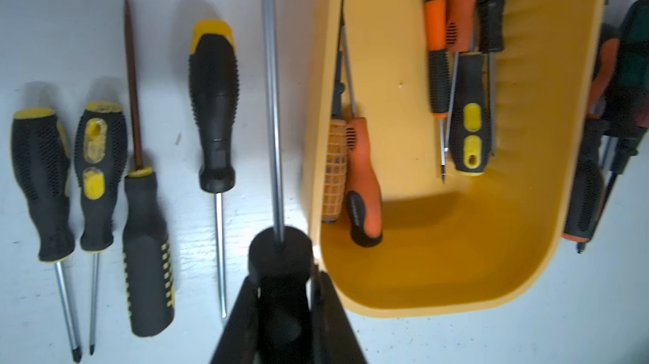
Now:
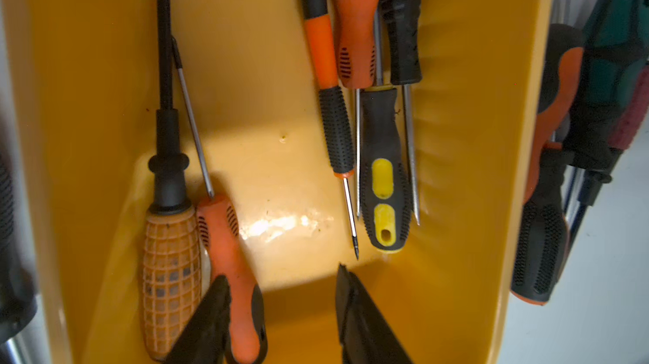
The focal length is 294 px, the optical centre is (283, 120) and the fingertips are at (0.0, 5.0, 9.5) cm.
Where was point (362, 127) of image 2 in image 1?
[456, 81]
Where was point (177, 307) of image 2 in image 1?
[337, 182]
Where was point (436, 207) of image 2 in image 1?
[510, 144]
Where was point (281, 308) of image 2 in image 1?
[386, 217]
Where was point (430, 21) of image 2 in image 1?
[512, 10]
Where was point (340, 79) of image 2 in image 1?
[446, 45]
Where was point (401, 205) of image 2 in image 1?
[485, 138]
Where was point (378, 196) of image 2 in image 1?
[469, 130]
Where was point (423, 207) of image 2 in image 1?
[499, 144]
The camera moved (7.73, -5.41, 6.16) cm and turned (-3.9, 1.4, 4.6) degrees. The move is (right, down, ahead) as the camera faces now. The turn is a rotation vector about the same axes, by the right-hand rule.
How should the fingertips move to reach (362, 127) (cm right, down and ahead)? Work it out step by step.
In image 1: (456, 81)
Lens distortion: small
Corrected for the turn = (456, 81) rotated by (3.9, -1.4, -4.6) degrees = (444, 48)
Shift in x = 444 - 362 = 82 px
Pixels from centre = 444 - 283 = 161 px
Depth = (focal length * move right - pixels from centre * move ahead) / shift = (294 * 7.73 - 161 * 6.16) / 82 = (2272.62 - 991.76) / 82 = 1280.86 / 82 = 15.6 cm
Right of the camera = (x - centre x) * depth / focal length = (362 - 283) * 15.6 / 294 = 4.2 cm
Down from the camera = (y - centre y) * depth / focal length = (127 - 120) * 15.6 / 294 = 0.4 cm
From the fingertips = (right, down, depth) - fingertips = (4.2, 0.4, 15.6) - (0.0, 5.0, 9.5) = (4.2, -4.6, 6.1) cm
Is that point where the fingertips would close? no
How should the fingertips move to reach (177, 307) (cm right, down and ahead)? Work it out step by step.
In image 1: (337, 182)
Lens distortion: small
Corrected for the turn = (337, 182) rotated by (3.9, -1.4, -4.6) degrees = (333, 157)
Shift in x = 333 - 177 = 156 px
Pixels from centre = 333 - 283 = 50 px
Depth = (focal length * move right - pixels from centre * move ahead) / shift = (294 * 7.73 - 50 * 6.16) / 156 = (2272.62 - 308) / 156 = 1964.62 / 156 = 12.6 cm
Right of the camera ≈ -4.5 cm
Down from the camera ≈ 7.5 cm
From the fingertips = (right, down, depth) - fingertips = (-4.5, 7.5, 12.6) - (0.0, 5.0, 9.5) = (-4.5, 2.5, 3.1) cm
Is that point where the fingertips would close? no
